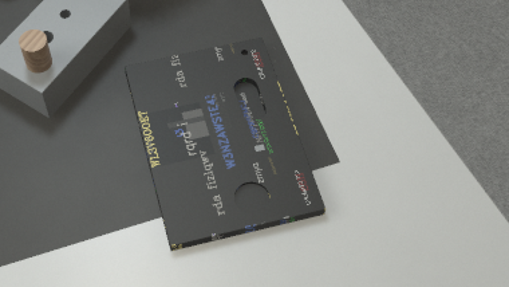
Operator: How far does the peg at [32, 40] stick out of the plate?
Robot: 3.5 centimeters
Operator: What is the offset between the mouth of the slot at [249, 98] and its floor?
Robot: 0.8 centimeters
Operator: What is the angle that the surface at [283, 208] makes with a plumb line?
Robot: 90°
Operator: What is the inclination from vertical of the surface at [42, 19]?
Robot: 90°
